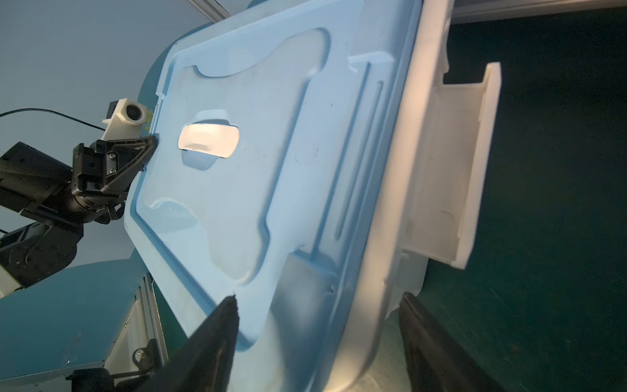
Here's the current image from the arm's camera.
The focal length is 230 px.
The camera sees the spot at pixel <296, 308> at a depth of 108 mm.
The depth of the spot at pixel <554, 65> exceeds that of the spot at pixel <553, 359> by 34 mm.
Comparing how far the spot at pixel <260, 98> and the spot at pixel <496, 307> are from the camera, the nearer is the spot at pixel <260, 98>.
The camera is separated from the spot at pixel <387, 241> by 98 mm.
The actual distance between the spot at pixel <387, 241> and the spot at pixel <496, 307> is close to 176 mm.
